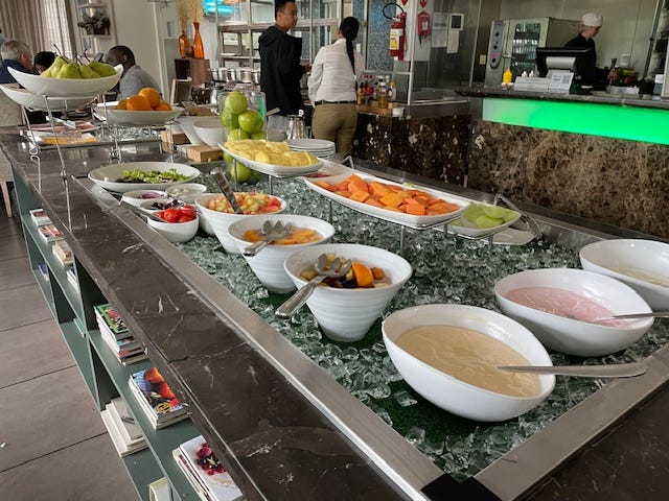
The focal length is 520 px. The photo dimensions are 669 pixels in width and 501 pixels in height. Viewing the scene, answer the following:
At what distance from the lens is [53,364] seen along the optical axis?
2.37 m

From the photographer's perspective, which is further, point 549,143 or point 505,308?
point 549,143

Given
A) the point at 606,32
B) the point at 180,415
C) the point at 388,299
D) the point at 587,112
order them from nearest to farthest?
the point at 388,299 → the point at 180,415 → the point at 587,112 → the point at 606,32

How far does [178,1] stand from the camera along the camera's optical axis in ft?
22.8

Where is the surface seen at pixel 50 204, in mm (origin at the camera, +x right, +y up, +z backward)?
(-841, 138, -1549)

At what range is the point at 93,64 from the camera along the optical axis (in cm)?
181

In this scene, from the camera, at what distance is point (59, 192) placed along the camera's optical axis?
166 centimetres

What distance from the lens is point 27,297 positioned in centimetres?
297

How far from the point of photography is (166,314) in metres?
0.90

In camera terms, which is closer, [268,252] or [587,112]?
[268,252]

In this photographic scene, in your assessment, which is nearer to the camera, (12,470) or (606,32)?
(12,470)

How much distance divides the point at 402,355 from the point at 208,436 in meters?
0.26

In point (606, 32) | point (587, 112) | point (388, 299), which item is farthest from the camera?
point (606, 32)

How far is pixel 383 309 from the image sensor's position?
82cm

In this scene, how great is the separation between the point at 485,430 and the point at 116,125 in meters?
1.91

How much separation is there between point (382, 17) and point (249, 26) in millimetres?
1993

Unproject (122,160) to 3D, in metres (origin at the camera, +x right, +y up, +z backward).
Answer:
(-0.84, 0.36, -2.08)

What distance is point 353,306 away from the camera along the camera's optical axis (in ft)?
2.54

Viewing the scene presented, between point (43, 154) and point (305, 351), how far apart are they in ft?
6.35

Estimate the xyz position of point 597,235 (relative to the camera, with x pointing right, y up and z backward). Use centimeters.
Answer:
(60, 3, -120)

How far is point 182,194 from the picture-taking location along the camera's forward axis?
57.1 inches

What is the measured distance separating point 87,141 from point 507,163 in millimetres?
3008

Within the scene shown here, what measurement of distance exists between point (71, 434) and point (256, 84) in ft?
15.3
